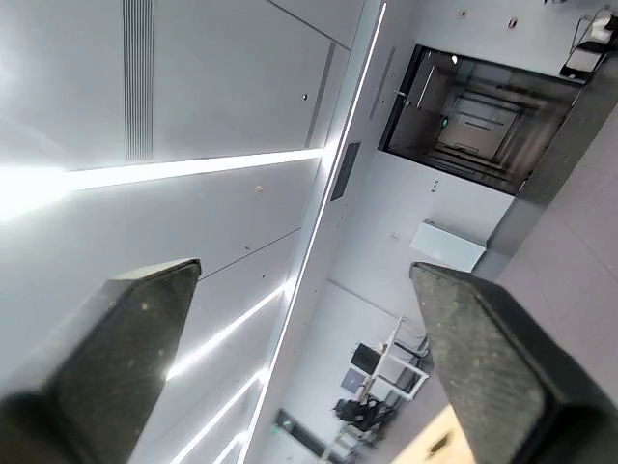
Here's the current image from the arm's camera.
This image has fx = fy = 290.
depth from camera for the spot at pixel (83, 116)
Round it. The distance from the camera to the spot at pixel (83, 116) is 1.3 m.
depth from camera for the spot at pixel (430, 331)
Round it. The distance from the camera to the spot at pixel (430, 331) is 0.1 m.
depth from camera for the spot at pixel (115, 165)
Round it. The distance from the camera to the spot at pixel (115, 165) is 1.5 m.
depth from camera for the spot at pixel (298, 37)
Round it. The distance from the camera to the spot at pixel (298, 37) is 2.1 m.
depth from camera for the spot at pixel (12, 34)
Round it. The distance from the camera to the spot at pixel (12, 34) is 1.0 m.
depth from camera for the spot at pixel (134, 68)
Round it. The distance from the camera to the spot at pixel (134, 68) is 1.4 m.
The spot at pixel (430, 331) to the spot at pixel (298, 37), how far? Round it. Between the spot at pixel (430, 331) and the spot at pixel (298, 37), the distance is 2.6 m.
